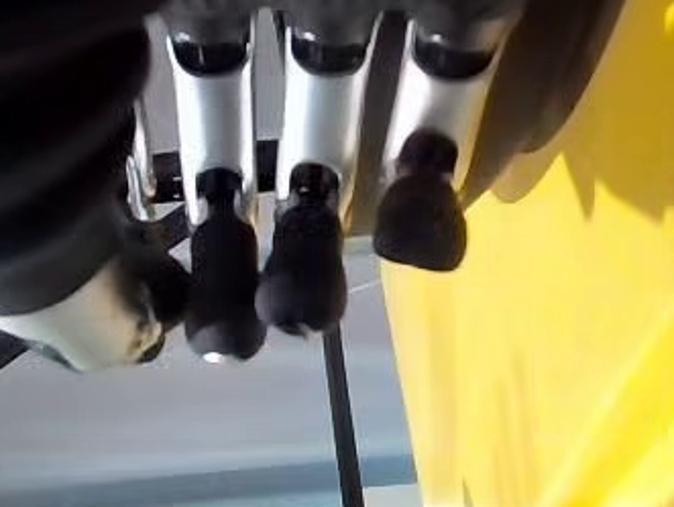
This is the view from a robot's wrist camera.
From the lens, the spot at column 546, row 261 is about 15.8 cm away.
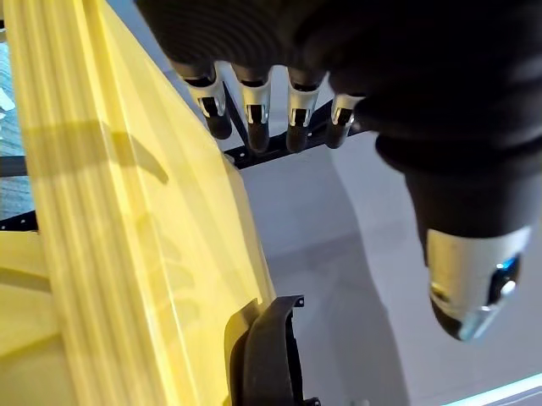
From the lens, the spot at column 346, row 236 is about 76.6 cm away.
